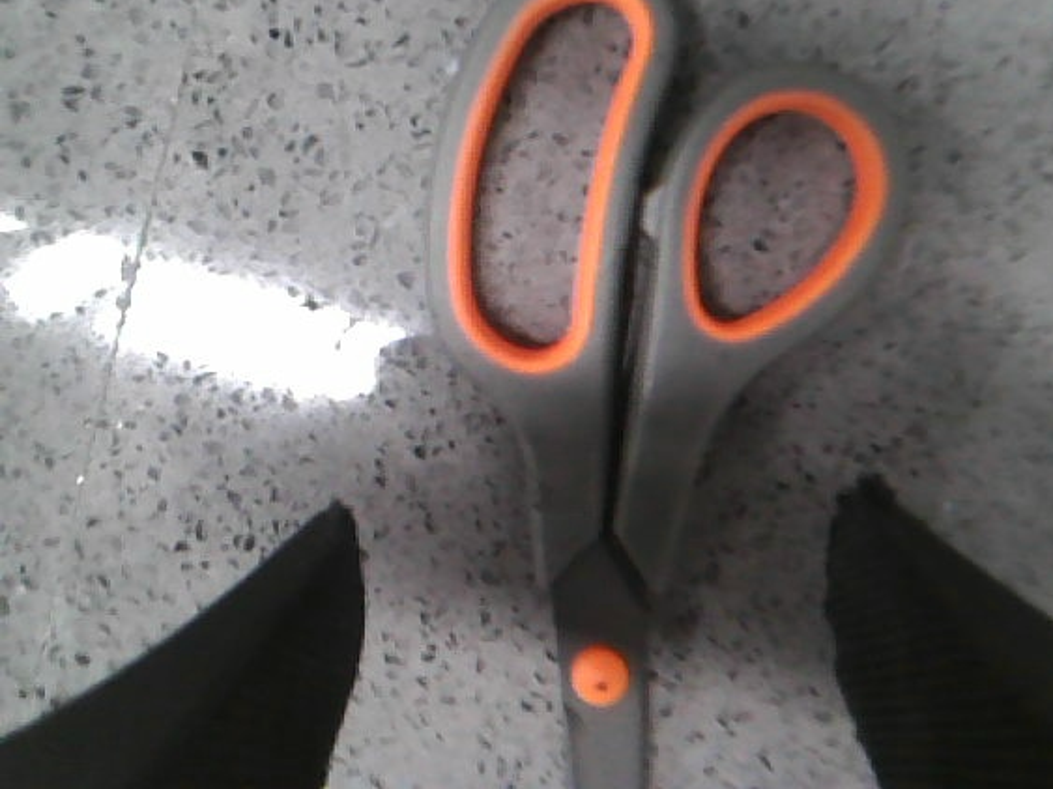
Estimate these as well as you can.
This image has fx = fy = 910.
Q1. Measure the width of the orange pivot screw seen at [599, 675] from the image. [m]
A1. 0.010 meters

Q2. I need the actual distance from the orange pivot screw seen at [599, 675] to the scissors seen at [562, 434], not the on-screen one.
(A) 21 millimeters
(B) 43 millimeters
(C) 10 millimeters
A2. B

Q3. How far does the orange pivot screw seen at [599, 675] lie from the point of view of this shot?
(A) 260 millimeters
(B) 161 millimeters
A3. B

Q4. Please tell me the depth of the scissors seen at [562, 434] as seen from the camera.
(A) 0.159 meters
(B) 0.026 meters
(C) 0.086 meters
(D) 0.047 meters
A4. A

